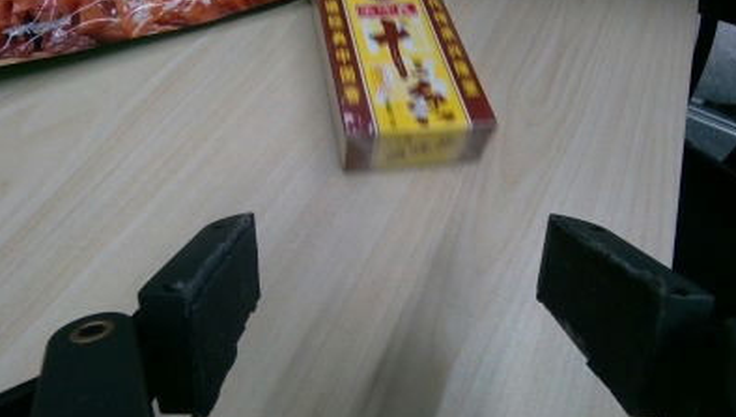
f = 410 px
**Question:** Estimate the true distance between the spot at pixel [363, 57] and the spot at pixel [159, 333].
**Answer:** roughly 13.0 centimetres

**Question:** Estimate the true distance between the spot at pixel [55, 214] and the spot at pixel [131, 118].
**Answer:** roughly 4.8 centimetres

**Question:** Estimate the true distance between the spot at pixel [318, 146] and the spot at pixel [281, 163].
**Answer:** roughly 1.7 centimetres

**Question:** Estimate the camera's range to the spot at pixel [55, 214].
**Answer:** roughly 14.3 centimetres

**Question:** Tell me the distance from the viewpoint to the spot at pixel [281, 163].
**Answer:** roughly 16.3 centimetres

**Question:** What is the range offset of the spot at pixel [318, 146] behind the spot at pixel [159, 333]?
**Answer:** roughly 10.4 centimetres

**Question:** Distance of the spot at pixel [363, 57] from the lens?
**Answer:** roughly 16.2 centimetres

